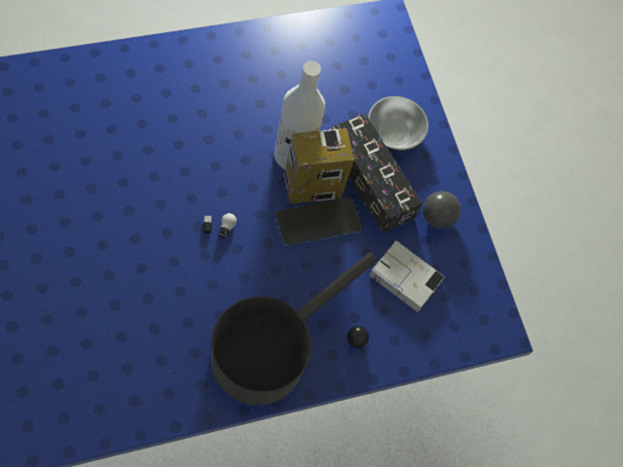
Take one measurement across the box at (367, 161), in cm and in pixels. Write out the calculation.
Real size ≈ 22.7 cm
Opposite edges: (343, 122), (405, 222)
Size in the image = sqrt((405 - 343)^2 + (222 - 122)^2) = 118 px
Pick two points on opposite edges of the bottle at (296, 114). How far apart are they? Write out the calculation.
Real size ≈ 7.3 cm
Opposite edges: (281, 111), (321, 119)
Size in the image = sqrt((321 - 281)^2 + (119 - 111)^2) = 41 px
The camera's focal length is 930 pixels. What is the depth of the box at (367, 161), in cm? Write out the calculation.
Distance from the camera = focal length * real size / size in the image = 930 * 22.7 / 118 = 178.9 cm
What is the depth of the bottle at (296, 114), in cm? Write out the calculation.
Distance from the camera = focal length * real size / size in the image = 930 * 7.3 / 41 = 165.6 cm
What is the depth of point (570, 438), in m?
2.576
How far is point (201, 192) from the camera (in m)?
1.775
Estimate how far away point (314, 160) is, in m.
1.653
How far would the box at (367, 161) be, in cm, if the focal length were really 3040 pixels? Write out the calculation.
Distance from the camera = focal length * real size / size in the image = 3040 * 22.7 / 118 = 584.8 cm
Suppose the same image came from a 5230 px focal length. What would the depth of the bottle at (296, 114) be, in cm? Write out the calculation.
Distance from the camera = focal length * real size / size in the image = 5230 * 7.3 / 41 = 931.2 cm
